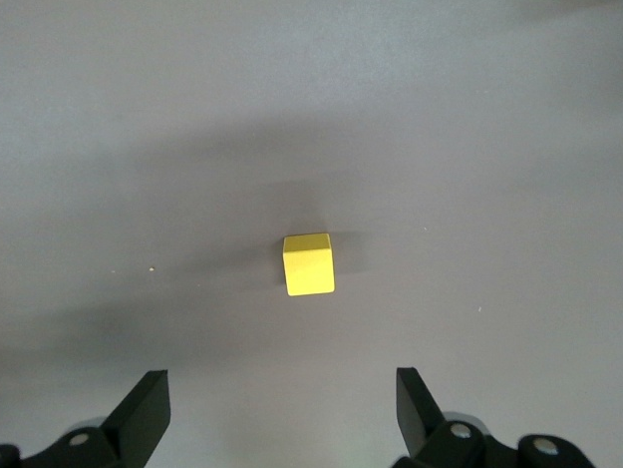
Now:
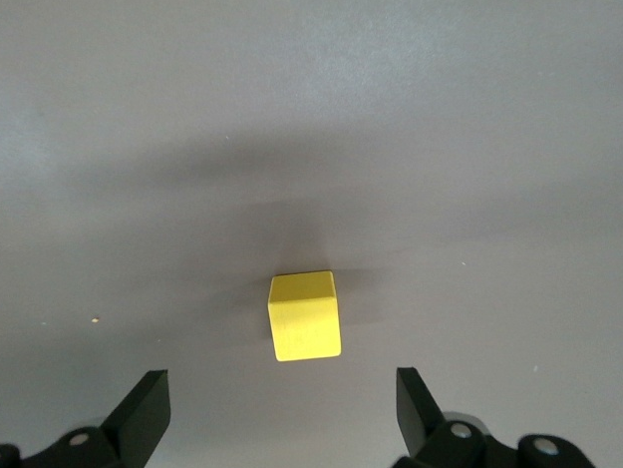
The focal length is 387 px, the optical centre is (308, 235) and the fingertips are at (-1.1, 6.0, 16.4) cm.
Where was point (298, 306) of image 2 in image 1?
[304, 255]
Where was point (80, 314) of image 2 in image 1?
[140, 264]
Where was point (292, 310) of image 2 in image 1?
[300, 258]
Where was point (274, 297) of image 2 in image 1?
[287, 249]
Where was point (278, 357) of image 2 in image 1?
[289, 293]
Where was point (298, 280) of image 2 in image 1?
[303, 238]
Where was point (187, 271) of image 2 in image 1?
[220, 231]
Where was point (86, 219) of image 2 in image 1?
[144, 190]
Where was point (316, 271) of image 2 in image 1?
[316, 233]
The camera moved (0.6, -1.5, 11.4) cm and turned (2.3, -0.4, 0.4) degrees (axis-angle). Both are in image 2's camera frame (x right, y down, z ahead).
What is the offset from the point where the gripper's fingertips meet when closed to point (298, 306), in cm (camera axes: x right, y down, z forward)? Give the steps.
Same point in image 1: (304, 255)
Lens distortion: small
Without the rotation = (304, 255) rotated by (-2.3, 0.4, -0.4) degrees = (307, 271)
Disparity in y = 271 - 306 = -35 px
Pixels from centre = 271 - 235 = 36 px
Depth = (focal length · move down - pixels from centre · move ahead) / disparity = (387 · (-1.5) - 36 · 11.4) / (-35) = (-580.5 - 410.4) / (-35) = -990.9 / (-35) = 28.3 cm
Right of the camera = (x - centre x) · depth / focal length = (298 - 308) · 28.3 / 387 = -0.7 cm
Down from the camera = (y - centre y) · depth / focal length = (306 - 235) · 28.3 / 387 = 5.2 cm
Offset = (right, down, depth) - fingertips = (-0.7, 5.2, 28.3) - (-1.1, 6.0, 16.4) = (0.4, -0.8, 11.9) cm
Between the fingers? no
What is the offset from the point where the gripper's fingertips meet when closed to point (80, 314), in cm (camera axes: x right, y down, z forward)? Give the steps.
Same point in image 1: (140, 264)
Lens distortion: small
Without the rotation = (140, 264) rotated by (-2.3, 0.4, -0.4) degrees = (143, 281)
Disparity in x = 143 - 80 = 63 px
Pixels from centre = 143 - 308 = -165 px
Depth = (focal length · move right - pixels from centre · move ahead) / disparity = (387 · 0.6 - (-165) · 11.4) / 63 = (232.2 - (-1881)) / 63 = 2113.2 / 63 = 33.5 cm
Right of the camera ≈ -20.0 cm
Down from the camera ≈ 7.0 cm
Offset = (right, down, depth) - fingertips = (-20.0, 7.0, 33.5) - (-1.1, 6.0, 16.4) = (-18.9, 1.0, 17.1) cm
Between the fingers? no
